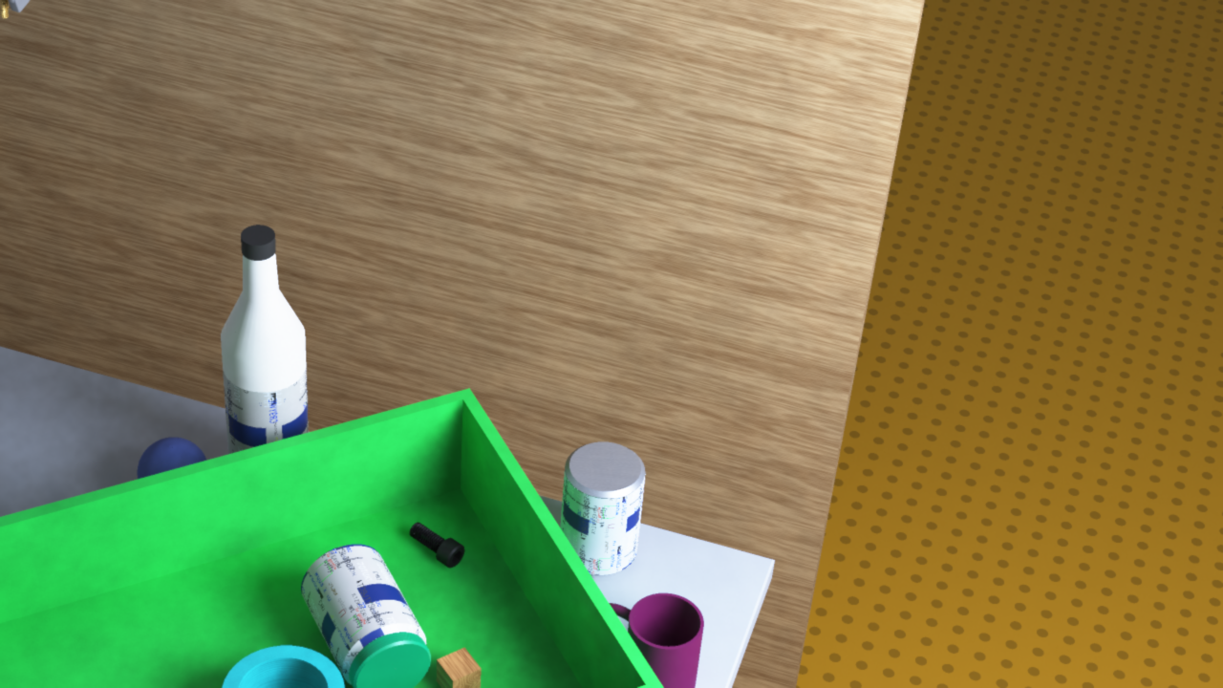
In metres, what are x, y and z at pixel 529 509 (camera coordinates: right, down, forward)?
(-0.073, 0.148, 1.917)

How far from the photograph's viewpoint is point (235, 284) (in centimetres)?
245.6

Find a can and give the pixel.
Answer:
[603, 505]

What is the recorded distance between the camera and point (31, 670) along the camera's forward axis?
188.0 centimetres

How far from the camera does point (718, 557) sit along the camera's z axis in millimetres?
2044

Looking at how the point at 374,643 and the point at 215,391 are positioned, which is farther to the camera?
the point at 215,391

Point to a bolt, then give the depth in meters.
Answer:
(439,545), 2.003 meters

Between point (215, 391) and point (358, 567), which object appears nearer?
point (358, 567)

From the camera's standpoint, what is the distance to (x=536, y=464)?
2.484 meters

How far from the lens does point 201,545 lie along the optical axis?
1973mm

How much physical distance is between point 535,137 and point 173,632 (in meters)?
0.625

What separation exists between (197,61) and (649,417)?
621mm

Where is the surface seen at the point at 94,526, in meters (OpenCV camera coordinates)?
(-0.457, 0.162, 1.898)

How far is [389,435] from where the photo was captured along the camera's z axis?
1.996 metres

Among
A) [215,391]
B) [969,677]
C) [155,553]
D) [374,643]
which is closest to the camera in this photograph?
[374,643]

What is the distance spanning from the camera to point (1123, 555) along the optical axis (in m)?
3.064

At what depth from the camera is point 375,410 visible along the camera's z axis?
2.512m

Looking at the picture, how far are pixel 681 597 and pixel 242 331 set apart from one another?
0.459 m

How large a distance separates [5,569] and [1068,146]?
243.8 cm
